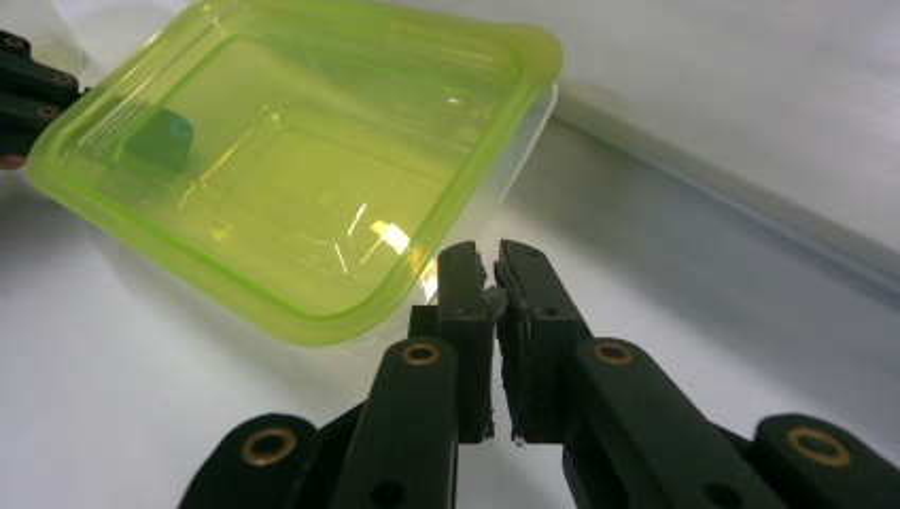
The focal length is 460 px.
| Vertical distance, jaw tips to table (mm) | 39 |
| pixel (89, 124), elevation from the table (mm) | 42 |
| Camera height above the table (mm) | 140 |
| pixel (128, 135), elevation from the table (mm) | 32 |
